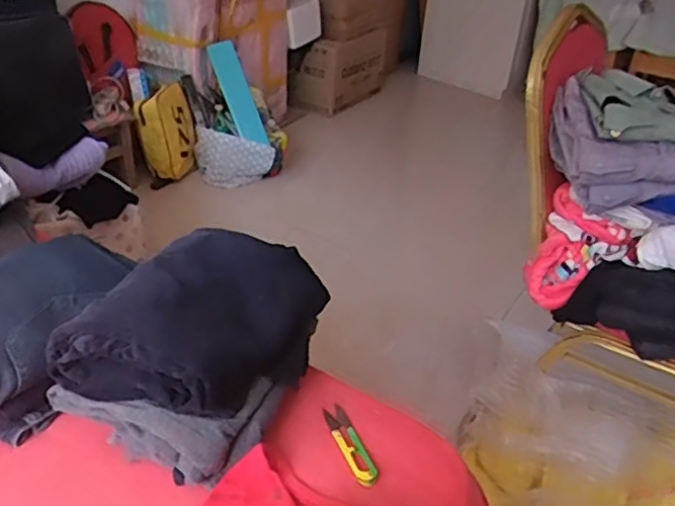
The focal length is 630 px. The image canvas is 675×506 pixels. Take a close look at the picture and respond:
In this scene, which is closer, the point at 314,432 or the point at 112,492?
the point at 112,492

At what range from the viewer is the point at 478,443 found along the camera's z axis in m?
1.23

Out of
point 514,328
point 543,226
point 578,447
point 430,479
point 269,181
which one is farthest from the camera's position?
point 269,181

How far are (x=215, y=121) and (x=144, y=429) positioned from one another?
204.9 cm

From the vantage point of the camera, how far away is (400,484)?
0.66 metres

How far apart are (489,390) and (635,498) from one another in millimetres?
334

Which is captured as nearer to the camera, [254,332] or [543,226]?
[254,332]

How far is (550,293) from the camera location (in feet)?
3.92

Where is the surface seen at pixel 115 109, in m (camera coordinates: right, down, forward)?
(-0.788, -0.510, 2.294)

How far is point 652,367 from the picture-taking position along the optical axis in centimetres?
114.3

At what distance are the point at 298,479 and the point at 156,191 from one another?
1963 mm

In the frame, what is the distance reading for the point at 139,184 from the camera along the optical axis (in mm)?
2420

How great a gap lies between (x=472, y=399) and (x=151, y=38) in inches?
75.21

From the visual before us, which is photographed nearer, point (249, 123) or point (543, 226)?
point (543, 226)

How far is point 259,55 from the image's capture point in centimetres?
273.1

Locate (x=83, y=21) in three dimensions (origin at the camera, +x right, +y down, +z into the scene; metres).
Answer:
(-0.947, -0.865, 2.414)

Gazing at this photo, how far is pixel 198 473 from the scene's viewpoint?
60.7cm

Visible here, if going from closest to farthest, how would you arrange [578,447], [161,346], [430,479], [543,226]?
[161,346] < [430,479] < [578,447] < [543,226]

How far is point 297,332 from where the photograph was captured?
2.452ft

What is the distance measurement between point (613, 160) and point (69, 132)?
1670 mm

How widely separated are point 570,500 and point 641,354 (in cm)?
31.1

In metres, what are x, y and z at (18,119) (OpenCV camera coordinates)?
(-0.905, -0.379, 1.849)

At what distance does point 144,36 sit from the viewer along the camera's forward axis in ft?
8.16
